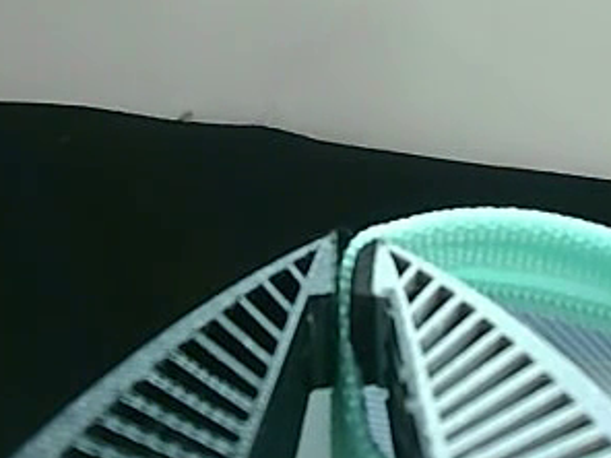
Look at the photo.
Input: What's the depth of the spot at (372,275) in this frame?
Output: 12.8 cm
Input: Where along the depth axis is the spot at (329,345), counting from the camera?
Output: 13.3 cm
Input: Checking: how far is the spot at (285,275) from my camera right now?
Output: 13.6 cm
Input: Do you think the spot at (242,456) or the spot at (308,304) is closer to the camera?
Output: the spot at (242,456)
